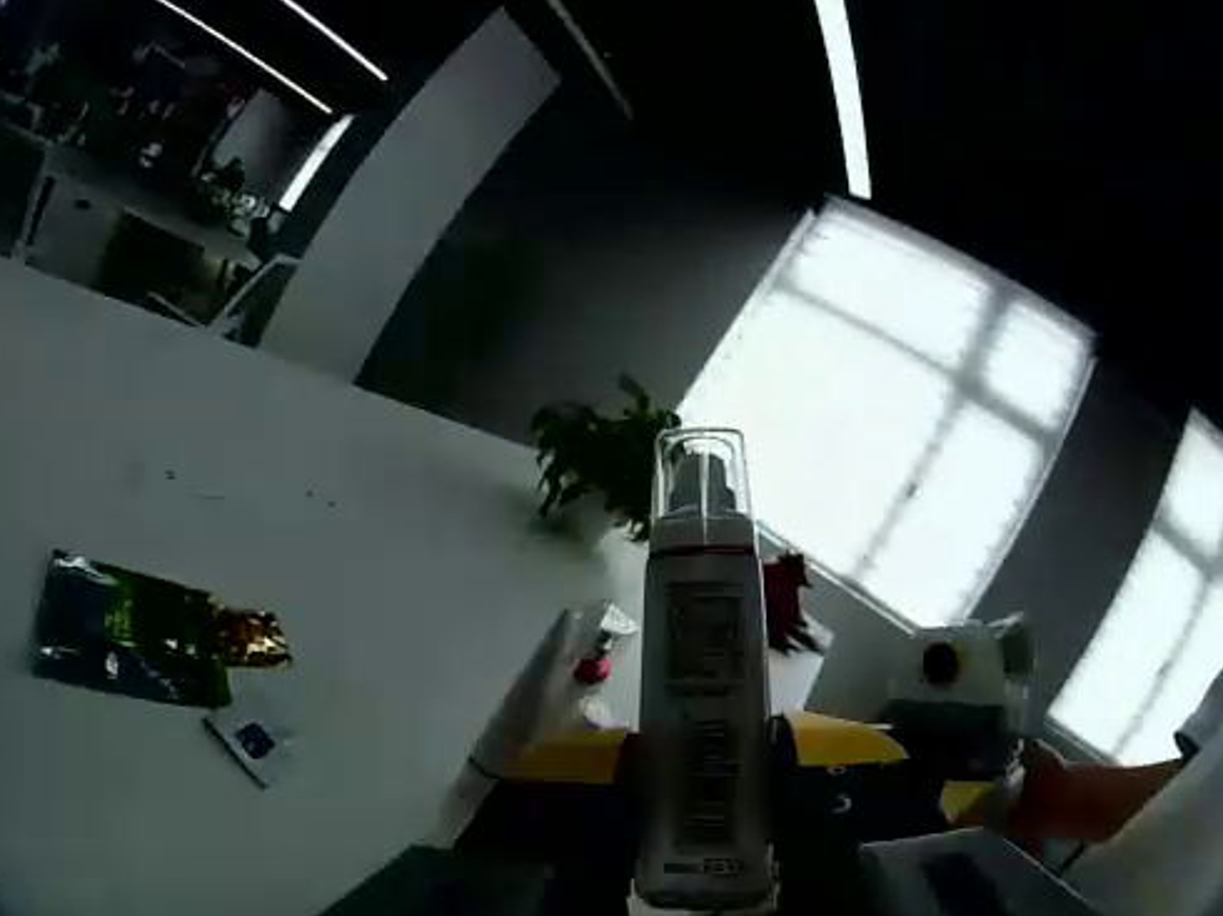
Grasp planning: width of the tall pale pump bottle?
The tall pale pump bottle is approximately 1.1 inches in width.
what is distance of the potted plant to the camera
The potted plant appears at a camera distance of 42.5 inches.
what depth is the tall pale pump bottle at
Relative to the camera, the tall pale pump bottle sits at a depth of 4.2 inches.
